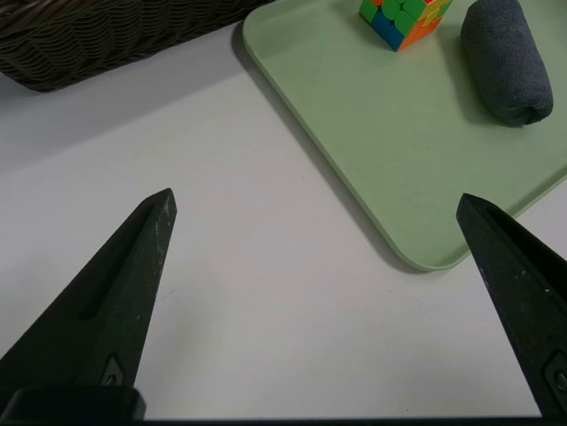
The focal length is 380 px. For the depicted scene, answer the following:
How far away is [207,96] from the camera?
1.020 ft

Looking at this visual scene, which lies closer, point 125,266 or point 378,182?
point 125,266

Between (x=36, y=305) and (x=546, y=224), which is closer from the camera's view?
(x=36, y=305)

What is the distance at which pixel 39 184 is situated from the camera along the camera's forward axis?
10.44 inches

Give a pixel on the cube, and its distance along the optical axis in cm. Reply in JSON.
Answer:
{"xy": [401, 18], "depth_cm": 32.7}

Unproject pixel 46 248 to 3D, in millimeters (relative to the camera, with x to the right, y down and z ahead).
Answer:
(-155, 23, 251)

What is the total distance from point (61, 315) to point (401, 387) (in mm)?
234

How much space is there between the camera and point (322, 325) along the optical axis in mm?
257

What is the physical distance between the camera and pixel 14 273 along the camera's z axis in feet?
0.795

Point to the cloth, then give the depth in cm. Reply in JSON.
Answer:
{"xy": [508, 64], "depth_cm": 31.0}

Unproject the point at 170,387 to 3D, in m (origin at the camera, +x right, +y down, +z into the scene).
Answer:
(-0.068, 0.106, 0.231)

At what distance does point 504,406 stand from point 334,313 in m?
0.131

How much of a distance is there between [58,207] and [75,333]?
0.742 feet

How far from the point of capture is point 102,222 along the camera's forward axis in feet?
0.859

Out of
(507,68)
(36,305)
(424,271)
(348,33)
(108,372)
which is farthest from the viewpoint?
(348,33)

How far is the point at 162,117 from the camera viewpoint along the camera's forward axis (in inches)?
11.75

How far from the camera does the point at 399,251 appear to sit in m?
0.273

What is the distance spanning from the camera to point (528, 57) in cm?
31.1

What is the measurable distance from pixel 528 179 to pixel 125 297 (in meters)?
0.346
